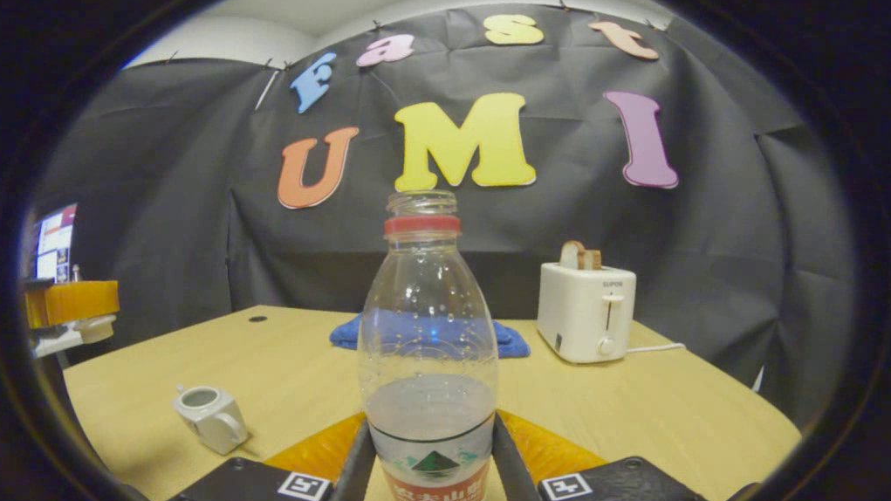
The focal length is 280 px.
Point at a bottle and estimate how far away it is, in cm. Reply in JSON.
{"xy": [424, 340], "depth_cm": 9.3}
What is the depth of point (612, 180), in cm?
49.1
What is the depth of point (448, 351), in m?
0.094
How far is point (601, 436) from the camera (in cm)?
20.7
